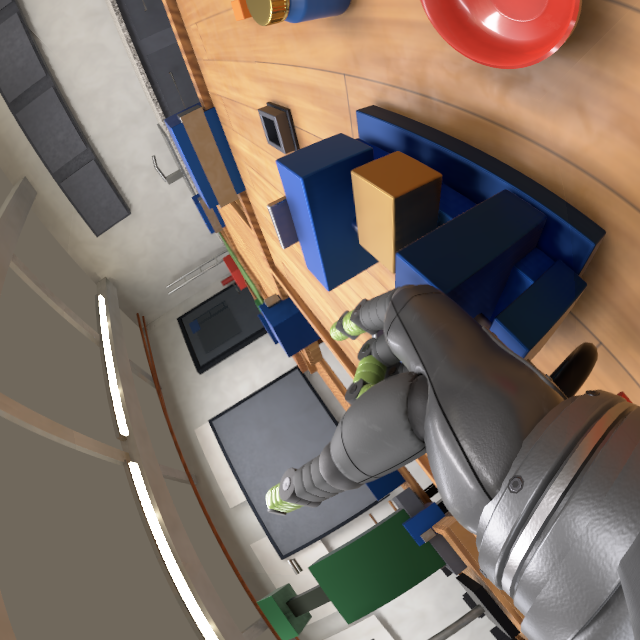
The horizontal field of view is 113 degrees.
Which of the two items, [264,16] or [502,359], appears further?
[264,16]

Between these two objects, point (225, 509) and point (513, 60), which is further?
point (225, 509)

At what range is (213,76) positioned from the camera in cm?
69.8

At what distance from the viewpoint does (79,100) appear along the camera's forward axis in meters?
2.855

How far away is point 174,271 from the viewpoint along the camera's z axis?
229.54 inches

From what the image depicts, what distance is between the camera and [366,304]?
0.571 ft

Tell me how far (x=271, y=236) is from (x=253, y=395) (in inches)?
158.05

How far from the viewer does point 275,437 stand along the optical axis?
175.70 inches

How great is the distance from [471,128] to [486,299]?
0.146m

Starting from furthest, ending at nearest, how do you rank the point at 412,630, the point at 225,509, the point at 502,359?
the point at 225,509, the point at 412,630, the point at 502,359

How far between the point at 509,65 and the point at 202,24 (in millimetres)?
808

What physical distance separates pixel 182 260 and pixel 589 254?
20.897ft

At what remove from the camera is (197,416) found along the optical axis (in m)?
4.954

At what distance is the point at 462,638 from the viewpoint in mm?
2482

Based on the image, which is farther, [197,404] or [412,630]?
[197,404]

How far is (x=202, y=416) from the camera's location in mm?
4942

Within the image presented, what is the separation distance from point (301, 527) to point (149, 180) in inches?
219.82

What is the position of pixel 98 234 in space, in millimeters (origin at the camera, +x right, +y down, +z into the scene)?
(-3524, -1360, 4224)

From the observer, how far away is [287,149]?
532mm

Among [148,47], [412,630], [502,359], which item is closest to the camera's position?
[502,359]

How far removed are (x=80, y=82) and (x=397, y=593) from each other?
6277mm

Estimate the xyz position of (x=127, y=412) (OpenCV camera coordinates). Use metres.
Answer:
(-2.363, 1.136, 3.405)

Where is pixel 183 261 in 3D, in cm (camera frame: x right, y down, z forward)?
(-261.8, -112.2, 580.2)
